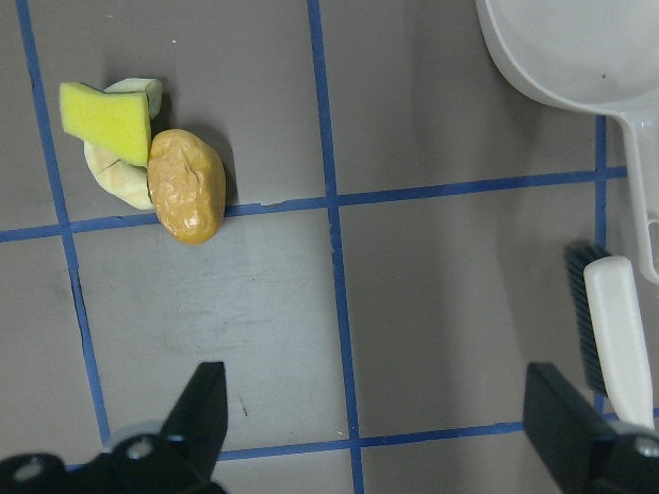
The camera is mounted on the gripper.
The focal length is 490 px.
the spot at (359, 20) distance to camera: 16in
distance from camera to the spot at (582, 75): 17in
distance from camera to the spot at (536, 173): 17in
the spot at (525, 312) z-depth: 18in
